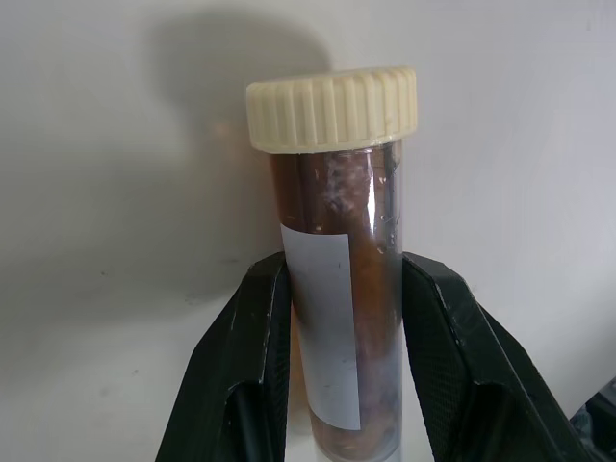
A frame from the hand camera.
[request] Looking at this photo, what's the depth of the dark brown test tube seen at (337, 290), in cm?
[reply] 8.4 cm
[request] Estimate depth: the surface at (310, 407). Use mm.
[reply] 112 mm
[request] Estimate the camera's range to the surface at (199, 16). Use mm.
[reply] 81 mm
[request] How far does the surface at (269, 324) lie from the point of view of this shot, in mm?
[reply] 71 mm
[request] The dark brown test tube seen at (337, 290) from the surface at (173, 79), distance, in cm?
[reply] 5.9 cm
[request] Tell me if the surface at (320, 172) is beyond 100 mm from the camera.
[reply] no
